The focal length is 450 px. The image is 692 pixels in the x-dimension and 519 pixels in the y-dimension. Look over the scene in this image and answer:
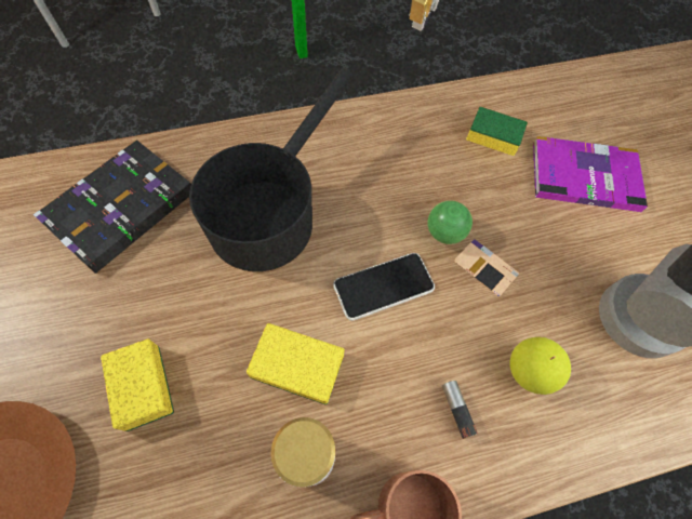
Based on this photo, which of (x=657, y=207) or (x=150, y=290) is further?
(x=657, y=207)

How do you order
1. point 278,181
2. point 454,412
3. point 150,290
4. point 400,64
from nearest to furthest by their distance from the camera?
point 454,412, point 150,290, point 278,181, point 400,64

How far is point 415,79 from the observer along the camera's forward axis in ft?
5.764

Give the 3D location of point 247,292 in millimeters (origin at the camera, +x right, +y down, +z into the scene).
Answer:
(-146, 49, 666)

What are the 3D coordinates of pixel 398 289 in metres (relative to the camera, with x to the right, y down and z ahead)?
(0.077, 0.044, 0.665)

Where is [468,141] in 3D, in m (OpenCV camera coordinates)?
(0.219, -0.211, 0.805)

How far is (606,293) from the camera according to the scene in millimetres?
663

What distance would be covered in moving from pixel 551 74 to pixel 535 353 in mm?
599

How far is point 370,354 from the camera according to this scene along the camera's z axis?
63.0 cm

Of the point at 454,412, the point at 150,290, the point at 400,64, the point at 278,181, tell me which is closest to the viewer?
the point at 454,412

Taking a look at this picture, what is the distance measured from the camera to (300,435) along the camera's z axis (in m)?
0.467

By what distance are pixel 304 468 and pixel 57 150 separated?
0.678 meters

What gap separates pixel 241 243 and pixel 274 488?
1.010 feet

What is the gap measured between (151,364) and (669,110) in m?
0.992

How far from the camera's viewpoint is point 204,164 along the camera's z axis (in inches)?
25.55

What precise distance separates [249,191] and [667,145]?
29.43 inches

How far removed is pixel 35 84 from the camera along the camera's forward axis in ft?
5.544

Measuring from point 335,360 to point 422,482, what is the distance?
0.182m

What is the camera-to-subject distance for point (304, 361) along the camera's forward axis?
0.591 m

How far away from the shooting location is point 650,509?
3.670ft

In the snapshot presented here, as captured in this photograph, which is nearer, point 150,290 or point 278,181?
point 150,290

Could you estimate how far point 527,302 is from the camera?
671mm

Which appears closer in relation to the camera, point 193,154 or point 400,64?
point 193,154
